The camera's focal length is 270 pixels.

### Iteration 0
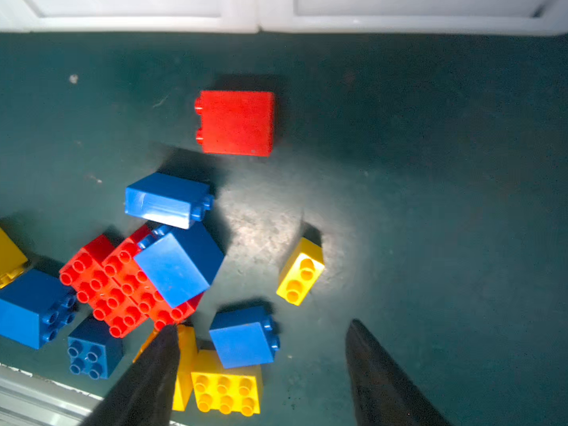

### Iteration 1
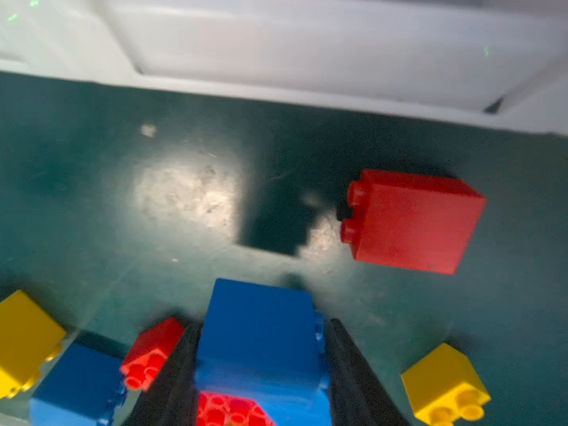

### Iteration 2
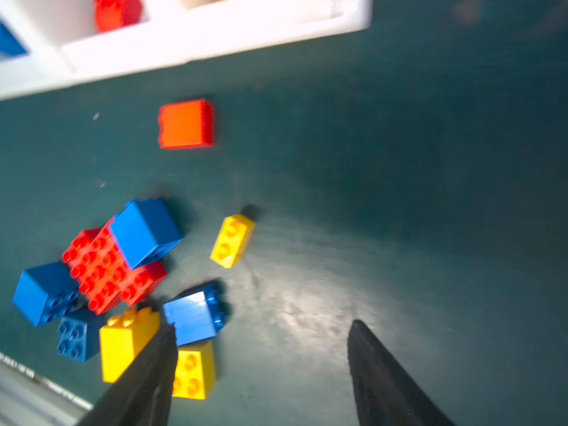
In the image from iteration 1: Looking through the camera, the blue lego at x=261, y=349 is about 3 inches away.

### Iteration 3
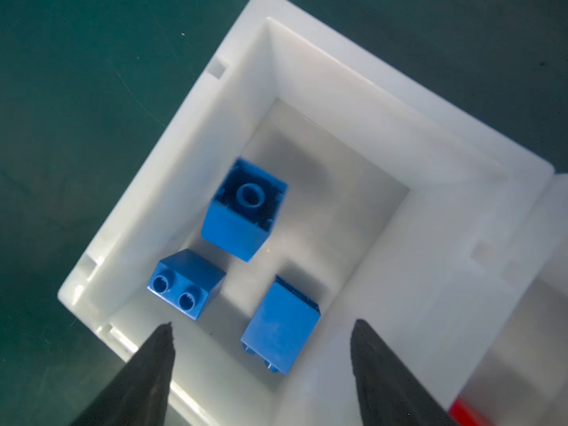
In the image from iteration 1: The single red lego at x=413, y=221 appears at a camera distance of 4 inches.

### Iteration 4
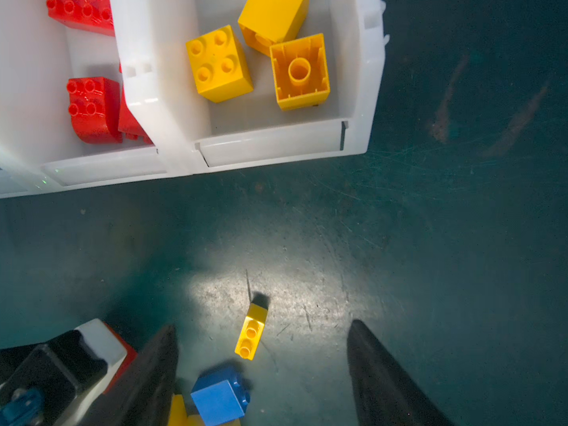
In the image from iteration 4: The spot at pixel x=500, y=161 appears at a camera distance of 8 inches.

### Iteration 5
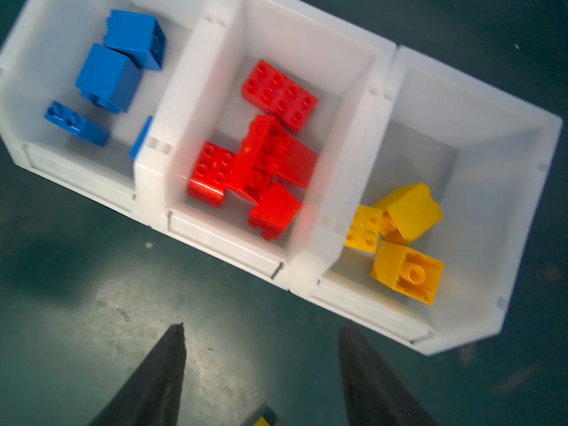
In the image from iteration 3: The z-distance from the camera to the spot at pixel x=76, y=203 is 7 inches.
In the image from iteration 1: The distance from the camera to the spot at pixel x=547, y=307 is 6 inches.
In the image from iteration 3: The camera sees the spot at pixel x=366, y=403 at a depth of 4 inches.
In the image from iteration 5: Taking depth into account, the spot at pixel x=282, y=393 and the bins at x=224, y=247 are 5 inches apart.
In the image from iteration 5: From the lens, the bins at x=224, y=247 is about 8 inches away.
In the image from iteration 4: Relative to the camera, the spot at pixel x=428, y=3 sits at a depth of 7 inches.
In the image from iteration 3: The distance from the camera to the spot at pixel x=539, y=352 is 7 inches.
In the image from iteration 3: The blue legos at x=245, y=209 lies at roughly 5 inches from the camera.
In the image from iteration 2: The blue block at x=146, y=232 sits 7 inches from the camera.
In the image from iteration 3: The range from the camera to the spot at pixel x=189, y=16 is 7 inches.
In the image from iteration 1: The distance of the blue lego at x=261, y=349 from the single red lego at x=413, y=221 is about 3 inches.
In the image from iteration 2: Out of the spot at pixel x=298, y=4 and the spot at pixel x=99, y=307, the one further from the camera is the spot at pixel x=99, y=307.
